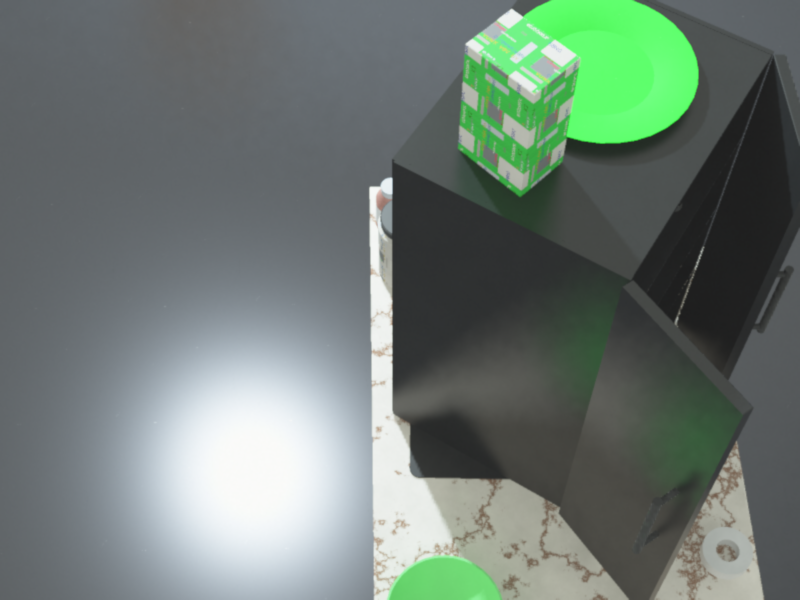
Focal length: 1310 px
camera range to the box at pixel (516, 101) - 1.3 m
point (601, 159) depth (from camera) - 1.4 m
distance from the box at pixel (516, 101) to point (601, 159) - 0.2 m
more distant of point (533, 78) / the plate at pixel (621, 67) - The plate at pixel (621, 67)
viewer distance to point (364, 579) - 2.6 m
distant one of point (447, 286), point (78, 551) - Point (78, 551)
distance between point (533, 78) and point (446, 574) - 0.8 m
